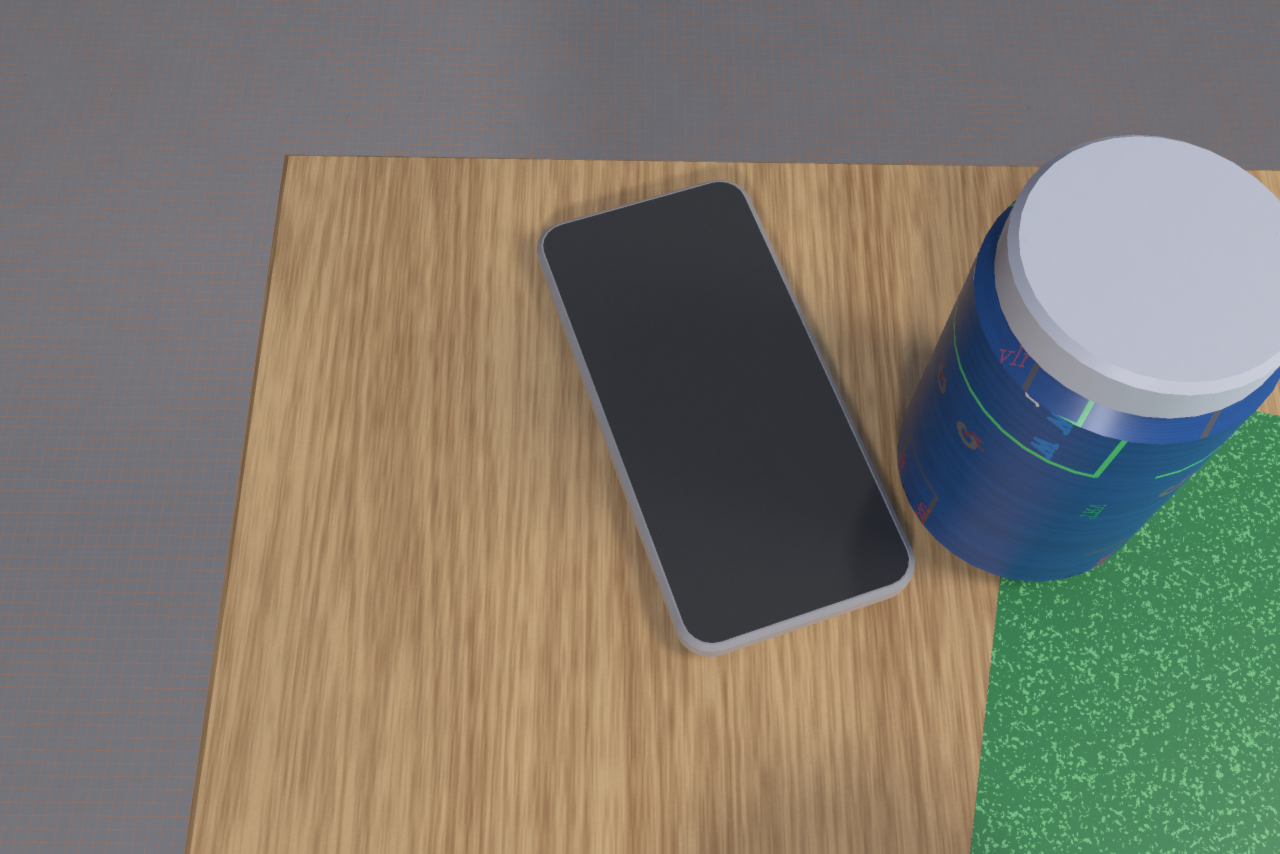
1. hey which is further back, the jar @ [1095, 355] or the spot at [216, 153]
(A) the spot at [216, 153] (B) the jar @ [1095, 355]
A
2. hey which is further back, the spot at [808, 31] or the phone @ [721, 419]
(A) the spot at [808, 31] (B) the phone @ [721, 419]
A
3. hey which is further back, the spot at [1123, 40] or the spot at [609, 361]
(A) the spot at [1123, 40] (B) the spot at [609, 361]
A
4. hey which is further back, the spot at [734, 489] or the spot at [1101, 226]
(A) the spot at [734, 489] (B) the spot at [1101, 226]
A
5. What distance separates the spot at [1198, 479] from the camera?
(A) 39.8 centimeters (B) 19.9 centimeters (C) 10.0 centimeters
A
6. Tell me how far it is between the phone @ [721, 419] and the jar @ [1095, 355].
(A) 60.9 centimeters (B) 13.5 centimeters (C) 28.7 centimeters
B
